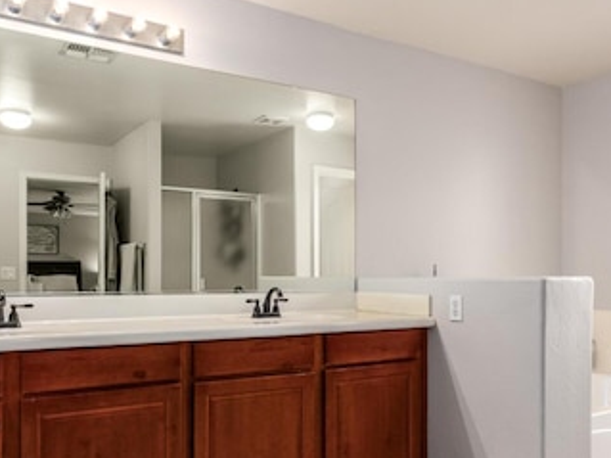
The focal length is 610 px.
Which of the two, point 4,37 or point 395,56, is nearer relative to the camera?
point 4,37

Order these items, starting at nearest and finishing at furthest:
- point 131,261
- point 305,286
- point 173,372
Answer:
point 173,372, point 131,261, point 305,286

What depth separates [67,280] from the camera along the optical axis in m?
2.58

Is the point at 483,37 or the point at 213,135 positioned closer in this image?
the point at 213,135

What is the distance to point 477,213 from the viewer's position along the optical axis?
400cm

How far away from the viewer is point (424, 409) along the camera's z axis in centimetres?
285

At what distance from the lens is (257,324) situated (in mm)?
2491

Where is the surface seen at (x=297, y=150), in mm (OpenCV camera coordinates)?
(-42, -409, 3254)

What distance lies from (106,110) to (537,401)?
2.20 meters

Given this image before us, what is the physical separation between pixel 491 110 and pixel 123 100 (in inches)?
96.9

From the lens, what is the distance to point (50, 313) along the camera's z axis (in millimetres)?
2527

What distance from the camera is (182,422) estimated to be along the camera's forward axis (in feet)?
7.14

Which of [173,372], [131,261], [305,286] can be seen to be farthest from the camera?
[305,286]

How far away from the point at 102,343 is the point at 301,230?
4.68 ft

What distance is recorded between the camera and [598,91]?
4.29 meters

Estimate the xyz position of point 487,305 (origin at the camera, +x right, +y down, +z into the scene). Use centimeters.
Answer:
(78, 33, 260)

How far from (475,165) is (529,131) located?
0.61 meters

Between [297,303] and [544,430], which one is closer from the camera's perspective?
[544,430]

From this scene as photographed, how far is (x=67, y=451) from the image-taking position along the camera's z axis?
1954 mm

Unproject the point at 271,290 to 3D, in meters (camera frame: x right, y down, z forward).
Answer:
(-0.17, 0.31, 3.03)

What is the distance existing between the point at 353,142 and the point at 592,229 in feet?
6.48

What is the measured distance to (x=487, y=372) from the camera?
2.59 m

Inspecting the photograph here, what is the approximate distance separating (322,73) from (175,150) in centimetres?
97
